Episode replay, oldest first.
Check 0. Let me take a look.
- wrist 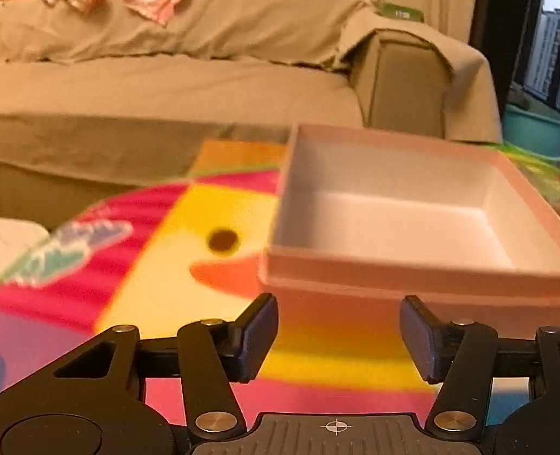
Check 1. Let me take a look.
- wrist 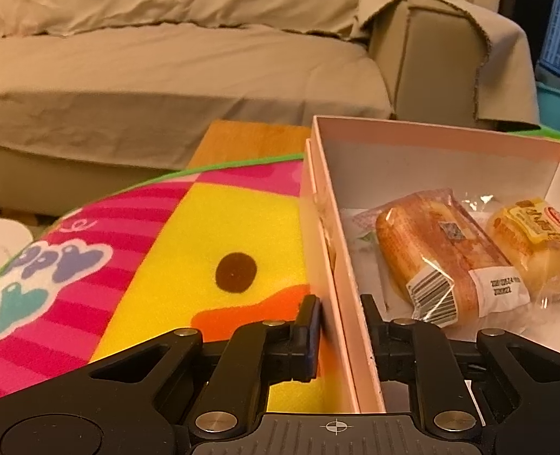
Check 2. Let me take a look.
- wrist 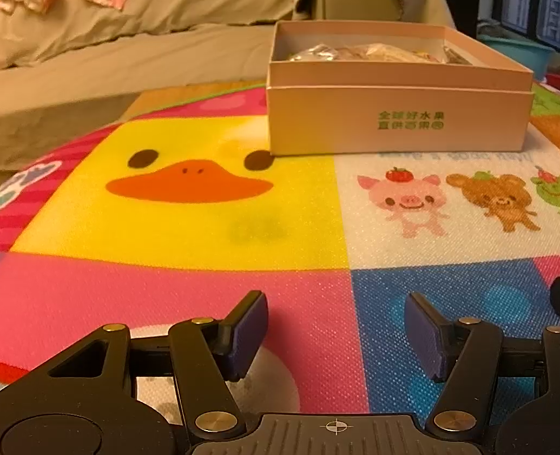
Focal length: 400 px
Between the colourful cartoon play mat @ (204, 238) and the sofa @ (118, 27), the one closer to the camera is the colourful cartoon play mat.
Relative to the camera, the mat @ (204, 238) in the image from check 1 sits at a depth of 9.4 inches.
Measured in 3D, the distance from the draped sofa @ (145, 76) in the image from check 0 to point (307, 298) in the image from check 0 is 41.0 inches.
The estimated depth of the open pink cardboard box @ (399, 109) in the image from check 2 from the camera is 10.3 inches.
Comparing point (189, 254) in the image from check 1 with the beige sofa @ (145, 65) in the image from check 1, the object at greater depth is the beige sofa @ (145, 65) in the image from check 1.
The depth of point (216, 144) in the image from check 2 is 12.2 inches.
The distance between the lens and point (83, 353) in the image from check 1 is 6.4 inches.
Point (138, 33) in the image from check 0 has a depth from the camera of 51.7 inches.
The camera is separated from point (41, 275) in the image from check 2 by 7.3 inches.
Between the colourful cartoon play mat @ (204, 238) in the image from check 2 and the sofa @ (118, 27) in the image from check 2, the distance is 55.1 inches.
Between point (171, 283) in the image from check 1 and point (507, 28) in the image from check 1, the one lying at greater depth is point (507, 28) in the image from check 1.
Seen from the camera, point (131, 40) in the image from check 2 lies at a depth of 47.0 inches.
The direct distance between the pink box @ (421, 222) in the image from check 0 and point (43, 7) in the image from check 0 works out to 67.1 inches.
